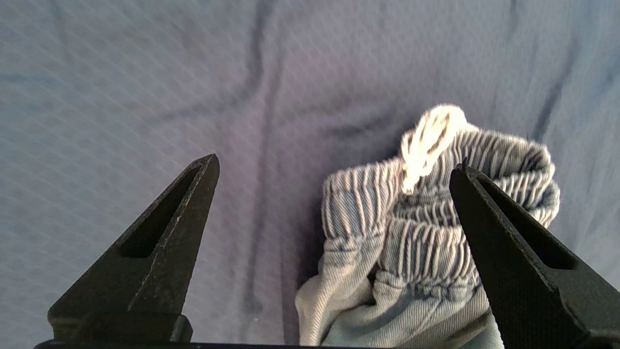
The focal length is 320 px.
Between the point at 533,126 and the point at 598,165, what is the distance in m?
0.126

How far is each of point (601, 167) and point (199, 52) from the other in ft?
1.376

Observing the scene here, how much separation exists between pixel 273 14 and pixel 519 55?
0.216 metres

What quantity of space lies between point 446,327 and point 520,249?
155 millimetres

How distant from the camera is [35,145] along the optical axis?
0.500 ft

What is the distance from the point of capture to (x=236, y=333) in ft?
0.690

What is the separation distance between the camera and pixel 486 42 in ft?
0.814

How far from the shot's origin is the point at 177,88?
0.168 metres

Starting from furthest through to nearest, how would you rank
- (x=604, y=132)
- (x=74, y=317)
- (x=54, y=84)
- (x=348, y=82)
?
(x=604, y=132) > (x=348, y=82) > (x=54, y=84) > (x=74, y=317)

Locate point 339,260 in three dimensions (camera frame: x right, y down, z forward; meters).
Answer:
(0.016, 0.046, 0.181)

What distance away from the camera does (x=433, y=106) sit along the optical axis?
0.788 ft

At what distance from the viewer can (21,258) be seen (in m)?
0.163

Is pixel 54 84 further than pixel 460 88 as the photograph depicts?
No

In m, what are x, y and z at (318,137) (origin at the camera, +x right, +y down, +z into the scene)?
(0.005, -0.027, 0.205)

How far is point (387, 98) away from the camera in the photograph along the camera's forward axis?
222 mm

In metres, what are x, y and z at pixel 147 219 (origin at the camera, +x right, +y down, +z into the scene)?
(-0.044, 0.011, 0.085)

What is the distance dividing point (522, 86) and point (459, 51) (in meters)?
0.080

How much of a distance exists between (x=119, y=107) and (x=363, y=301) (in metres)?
0.189

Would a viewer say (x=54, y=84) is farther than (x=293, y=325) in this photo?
No

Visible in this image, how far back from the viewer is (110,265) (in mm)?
72

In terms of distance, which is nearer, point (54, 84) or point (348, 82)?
point (54, 84)

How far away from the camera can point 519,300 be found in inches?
3.12

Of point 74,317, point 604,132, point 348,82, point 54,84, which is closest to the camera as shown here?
point 74,317
